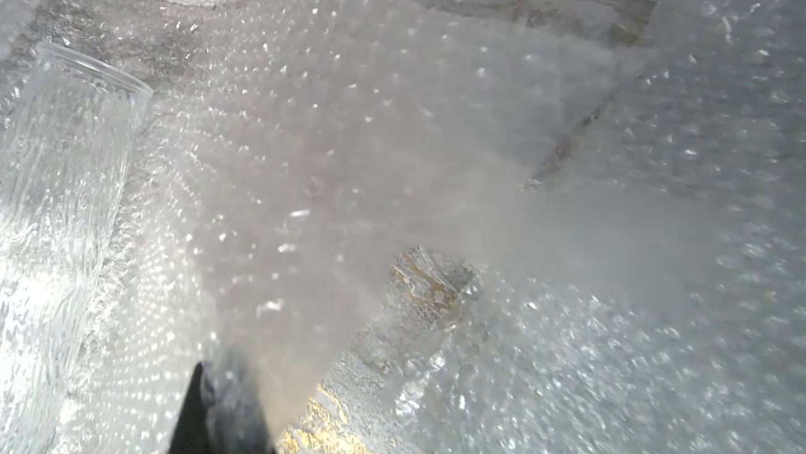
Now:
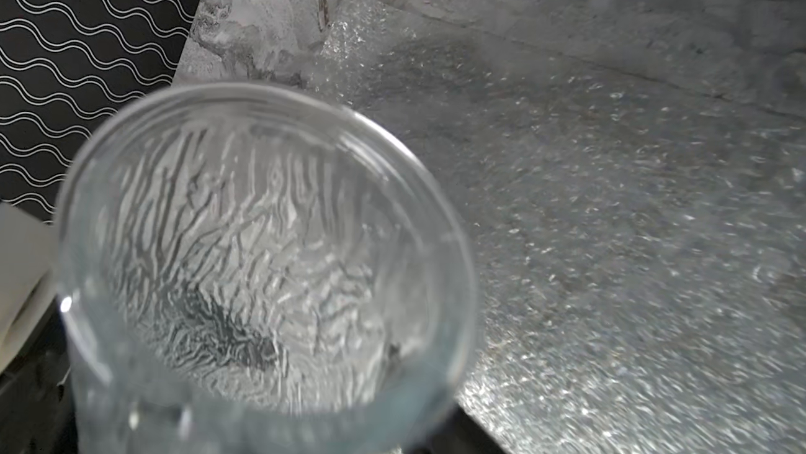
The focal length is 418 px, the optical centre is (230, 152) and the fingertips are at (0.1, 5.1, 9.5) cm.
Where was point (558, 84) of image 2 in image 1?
[161, 44]
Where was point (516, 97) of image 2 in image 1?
[133, 58]
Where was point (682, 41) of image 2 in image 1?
[233, 6]
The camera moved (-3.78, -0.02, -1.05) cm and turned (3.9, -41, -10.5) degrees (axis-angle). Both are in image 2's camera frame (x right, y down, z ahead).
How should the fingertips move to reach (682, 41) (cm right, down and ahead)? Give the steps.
In image 1: (233, 6)
Lens distortion: small, but non-square pixels can throw off triangulation
Depth ≈ 20.4 cm
Right of the camera ≈ 22.2 cm
Down from the camera ≈ -5.0 cm
From the fingertips = (right, down, depth) − fingertips = (22.2, -5.0, 20.4) − (0.1, 5.1, 9.5) = (22.1, -10.1, 10.9) cm
Between the fingers? no
